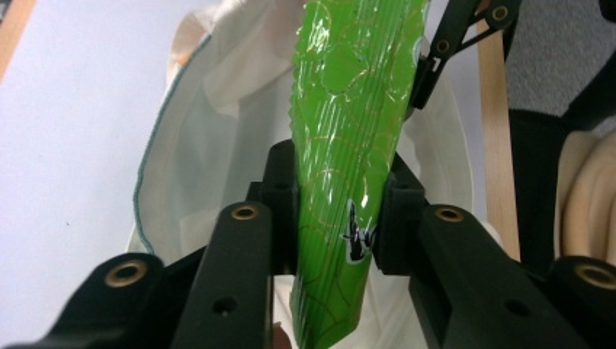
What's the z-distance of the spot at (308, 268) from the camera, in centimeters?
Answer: 8.5
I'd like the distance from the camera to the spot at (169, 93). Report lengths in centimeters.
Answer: 16.9
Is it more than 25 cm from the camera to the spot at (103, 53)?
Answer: Yes.
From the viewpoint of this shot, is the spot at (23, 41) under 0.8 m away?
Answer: Yes.
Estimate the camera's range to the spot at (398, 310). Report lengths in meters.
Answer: 0.202
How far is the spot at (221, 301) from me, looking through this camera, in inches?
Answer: 2.1
